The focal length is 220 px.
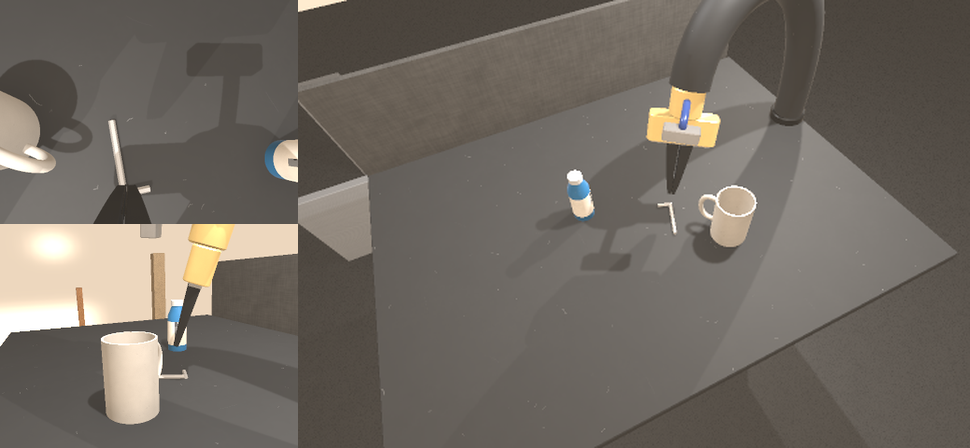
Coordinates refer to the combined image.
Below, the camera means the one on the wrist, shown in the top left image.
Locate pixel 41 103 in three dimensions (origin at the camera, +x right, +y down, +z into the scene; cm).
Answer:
(-11.8, -0.9, 23.4)

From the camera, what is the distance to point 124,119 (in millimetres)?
246

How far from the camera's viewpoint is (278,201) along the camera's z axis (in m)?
0.263

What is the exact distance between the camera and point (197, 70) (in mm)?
270

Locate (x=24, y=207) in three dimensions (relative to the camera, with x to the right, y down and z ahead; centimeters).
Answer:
(-12.9, 9.9, 21.6)

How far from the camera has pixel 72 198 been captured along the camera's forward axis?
0.739 ft

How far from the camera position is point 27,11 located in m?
0.246

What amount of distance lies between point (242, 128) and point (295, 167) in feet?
0.223

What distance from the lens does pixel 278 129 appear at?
277 millimetres

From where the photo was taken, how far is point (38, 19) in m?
0.246

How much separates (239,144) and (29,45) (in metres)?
0.271

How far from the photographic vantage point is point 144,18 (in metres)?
0.268

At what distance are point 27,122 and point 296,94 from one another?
0.321 metres
